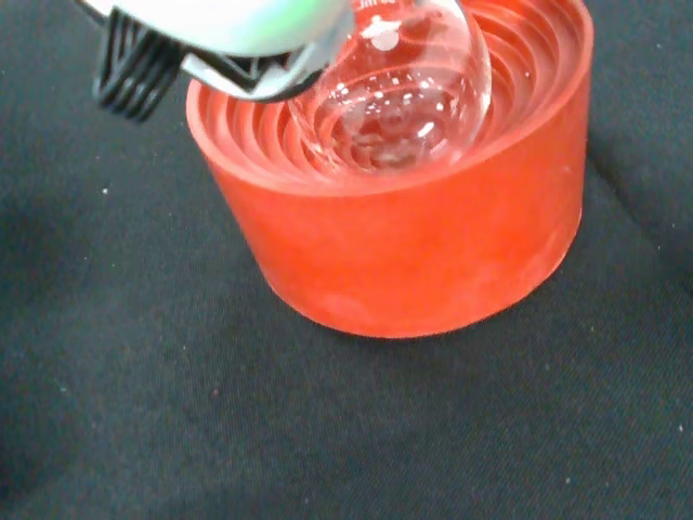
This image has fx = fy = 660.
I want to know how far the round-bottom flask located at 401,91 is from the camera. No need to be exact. About 15 centimeters
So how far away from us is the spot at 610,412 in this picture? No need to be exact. About 14 centimeters
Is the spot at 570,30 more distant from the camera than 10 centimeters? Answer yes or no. Yes
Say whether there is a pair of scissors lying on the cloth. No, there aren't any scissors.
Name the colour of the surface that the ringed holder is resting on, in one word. Black
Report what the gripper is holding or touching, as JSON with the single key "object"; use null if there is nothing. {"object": "clear round glass flask"}
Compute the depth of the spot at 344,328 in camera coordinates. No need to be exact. About 16 centimeters
